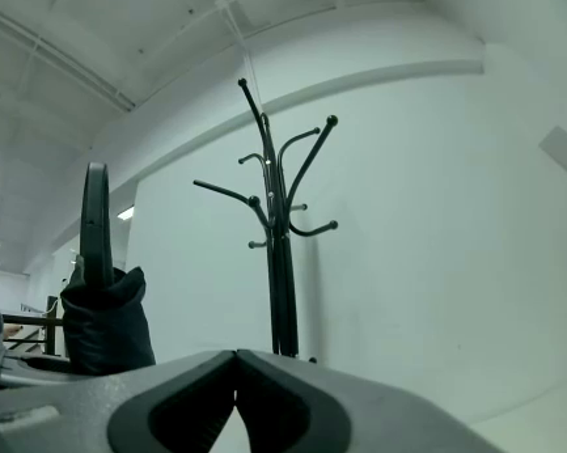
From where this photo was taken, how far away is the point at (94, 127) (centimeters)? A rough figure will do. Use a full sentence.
The distance from the camera to the point at (94, 127) is 197 cm.

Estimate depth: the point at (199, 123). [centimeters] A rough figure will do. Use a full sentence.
Relative to the camera, the point at (199, 123) sits at a depth of 114 cm.

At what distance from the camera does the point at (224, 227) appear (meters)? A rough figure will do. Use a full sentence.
The point at (224, 227) lies at roughly 0.84 m from the camera.

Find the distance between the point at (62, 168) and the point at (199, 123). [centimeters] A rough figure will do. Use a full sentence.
The actual distance between the point at (62, 168) and the point at (199, 123) is close to 379 cm.

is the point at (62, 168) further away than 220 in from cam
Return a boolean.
False

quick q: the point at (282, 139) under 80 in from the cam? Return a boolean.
True

